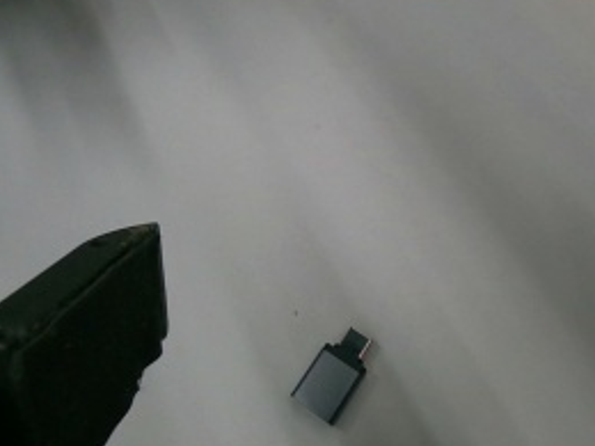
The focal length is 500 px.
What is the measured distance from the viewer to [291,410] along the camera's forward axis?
0.489 ft

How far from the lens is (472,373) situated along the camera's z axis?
0.143m

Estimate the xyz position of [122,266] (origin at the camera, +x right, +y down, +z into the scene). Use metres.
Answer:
(-0.025, 0.006, 0.077)

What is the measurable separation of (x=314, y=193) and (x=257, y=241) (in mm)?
26

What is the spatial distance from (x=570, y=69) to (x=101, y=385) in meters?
0.193

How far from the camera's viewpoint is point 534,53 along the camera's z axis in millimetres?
190

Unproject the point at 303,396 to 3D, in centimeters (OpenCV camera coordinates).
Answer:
(0.2, 4.9, 14.3)

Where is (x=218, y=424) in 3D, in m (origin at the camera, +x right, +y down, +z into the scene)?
(-0.022, 0.059, 0.151)

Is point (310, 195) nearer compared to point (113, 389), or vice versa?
point (113, 389)

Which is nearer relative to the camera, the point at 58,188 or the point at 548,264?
the point at 548,264

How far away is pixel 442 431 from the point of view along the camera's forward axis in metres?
0.139

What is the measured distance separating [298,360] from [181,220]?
6.6 centimetres

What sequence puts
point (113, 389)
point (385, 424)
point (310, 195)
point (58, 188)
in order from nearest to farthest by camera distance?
point (113, 389) < point (385, 424) < point (310, 195) < point (58, 188)

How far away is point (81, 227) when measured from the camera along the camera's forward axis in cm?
19.0

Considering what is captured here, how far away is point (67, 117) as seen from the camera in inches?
8.48

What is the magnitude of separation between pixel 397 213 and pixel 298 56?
8.6 centimetres

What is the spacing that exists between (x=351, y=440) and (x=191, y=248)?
0.271 ft

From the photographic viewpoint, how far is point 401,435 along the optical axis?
0.140m

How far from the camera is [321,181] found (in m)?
0.181

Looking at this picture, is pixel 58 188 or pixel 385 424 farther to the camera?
pixel 58 188

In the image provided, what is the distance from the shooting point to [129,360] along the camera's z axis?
7.9cm

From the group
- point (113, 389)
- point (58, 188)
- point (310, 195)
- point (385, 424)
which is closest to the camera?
point (113, 389)

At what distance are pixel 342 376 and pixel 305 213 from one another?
58 millimetres
